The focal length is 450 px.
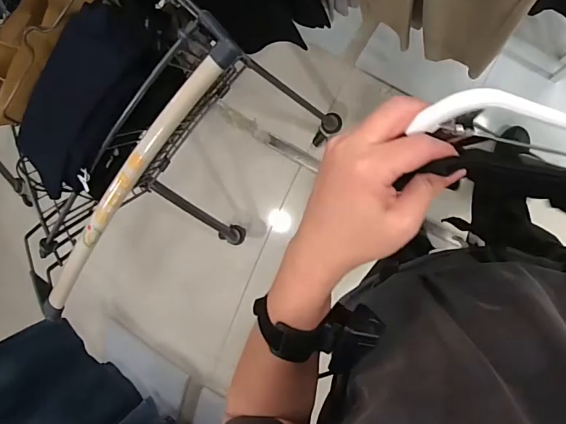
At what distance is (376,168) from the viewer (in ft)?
0.87

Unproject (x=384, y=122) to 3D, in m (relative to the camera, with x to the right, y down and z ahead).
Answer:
(0.064, -0.056, 0.272)

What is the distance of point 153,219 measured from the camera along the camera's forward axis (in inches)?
54.43

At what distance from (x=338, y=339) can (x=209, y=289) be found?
112.6cm

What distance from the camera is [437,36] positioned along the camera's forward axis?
0.80 meters

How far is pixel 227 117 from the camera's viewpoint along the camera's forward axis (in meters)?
1.58

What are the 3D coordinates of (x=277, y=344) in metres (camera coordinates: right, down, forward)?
(-0.011, 0.104, 0.347)

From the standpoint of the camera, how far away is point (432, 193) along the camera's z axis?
28.5 cm

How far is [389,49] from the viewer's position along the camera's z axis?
4.376 ft

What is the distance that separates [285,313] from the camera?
335 mm

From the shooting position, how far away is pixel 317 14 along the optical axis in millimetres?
1016

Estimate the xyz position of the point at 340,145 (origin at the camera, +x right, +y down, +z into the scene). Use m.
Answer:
(0.036, -0.042, 0.279)

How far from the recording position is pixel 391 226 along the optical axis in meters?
0.28
